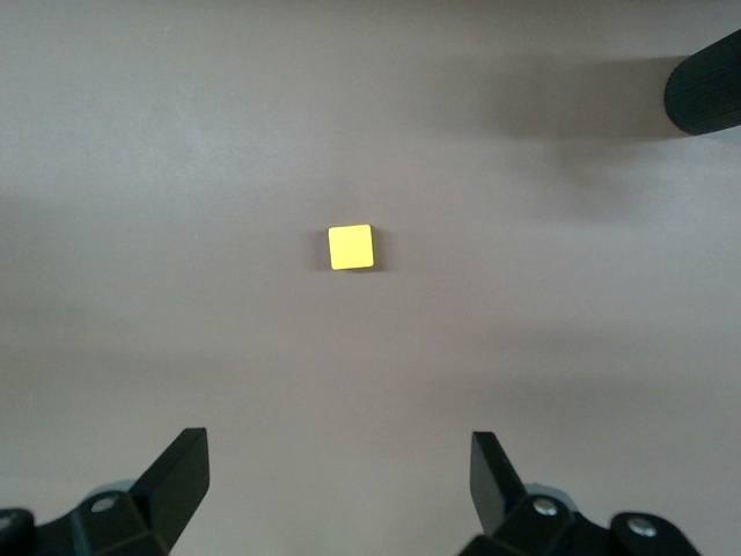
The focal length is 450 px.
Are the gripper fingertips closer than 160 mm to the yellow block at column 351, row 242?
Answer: Nope
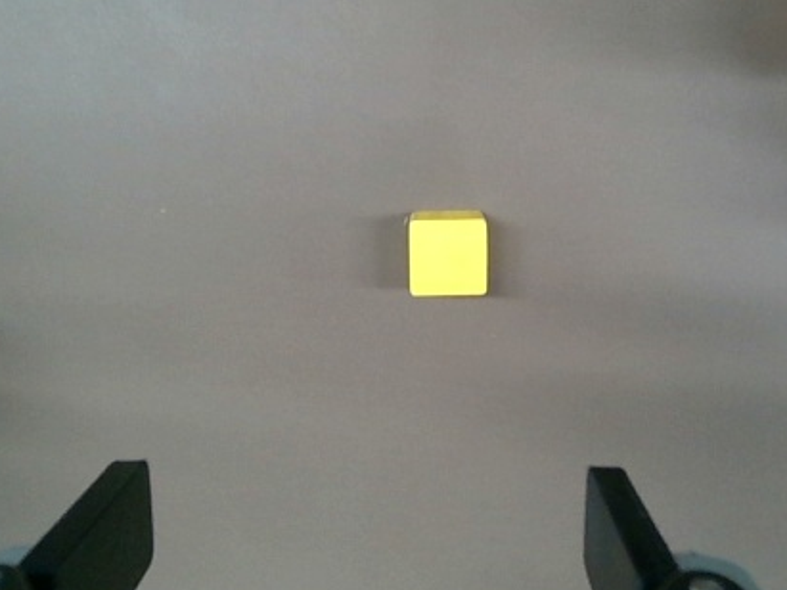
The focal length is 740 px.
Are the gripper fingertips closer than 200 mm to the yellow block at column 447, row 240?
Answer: Nope
